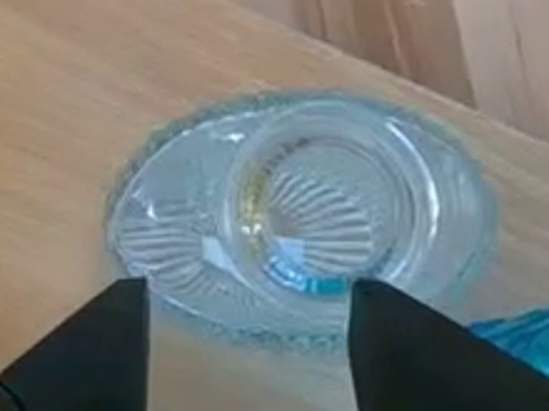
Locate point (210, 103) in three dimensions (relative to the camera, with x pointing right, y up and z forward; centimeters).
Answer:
(-1.7, 2.6, 20.4)

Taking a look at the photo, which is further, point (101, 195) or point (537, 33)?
point (537, 33)

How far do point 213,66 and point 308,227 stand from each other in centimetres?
8.5

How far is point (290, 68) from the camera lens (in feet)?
0.69

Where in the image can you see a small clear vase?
(300,215)

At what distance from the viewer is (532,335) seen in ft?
0.46

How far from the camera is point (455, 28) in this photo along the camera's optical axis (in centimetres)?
27.1

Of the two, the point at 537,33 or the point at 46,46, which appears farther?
the point at 537,33

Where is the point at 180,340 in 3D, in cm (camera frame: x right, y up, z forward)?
(-2.3, -3.3, 19.7)

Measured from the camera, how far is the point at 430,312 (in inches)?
3.81

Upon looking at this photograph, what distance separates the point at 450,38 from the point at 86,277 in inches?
5.81

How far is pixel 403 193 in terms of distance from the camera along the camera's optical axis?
0.14 meters

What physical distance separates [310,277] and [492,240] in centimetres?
9.6

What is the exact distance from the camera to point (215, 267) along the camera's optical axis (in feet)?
0.44

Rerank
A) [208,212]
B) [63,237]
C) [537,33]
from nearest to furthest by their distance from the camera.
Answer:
[208,212]
[63,237]
[537,33]

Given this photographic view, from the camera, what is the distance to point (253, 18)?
0.21 metres

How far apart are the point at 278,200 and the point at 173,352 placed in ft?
0.25

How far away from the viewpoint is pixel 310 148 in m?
0.14
